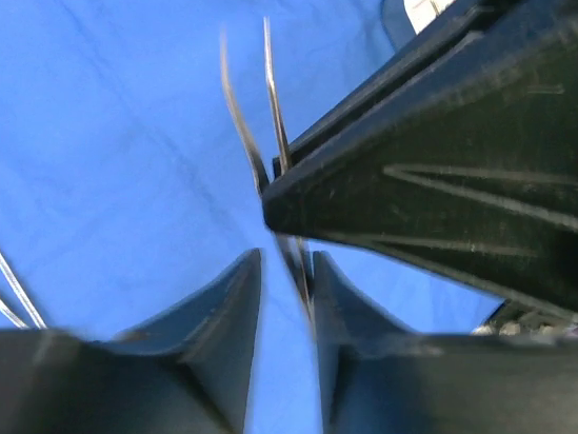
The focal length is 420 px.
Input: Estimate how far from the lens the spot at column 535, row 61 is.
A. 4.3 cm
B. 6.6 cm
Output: B.
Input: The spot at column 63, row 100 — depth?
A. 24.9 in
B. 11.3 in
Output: B.
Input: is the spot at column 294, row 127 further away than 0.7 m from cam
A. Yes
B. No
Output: B.
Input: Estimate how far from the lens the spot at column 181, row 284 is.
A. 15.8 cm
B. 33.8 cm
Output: B.
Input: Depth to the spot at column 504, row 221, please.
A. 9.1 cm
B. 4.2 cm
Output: A.
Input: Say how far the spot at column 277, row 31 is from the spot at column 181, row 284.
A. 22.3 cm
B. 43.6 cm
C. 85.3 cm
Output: A.
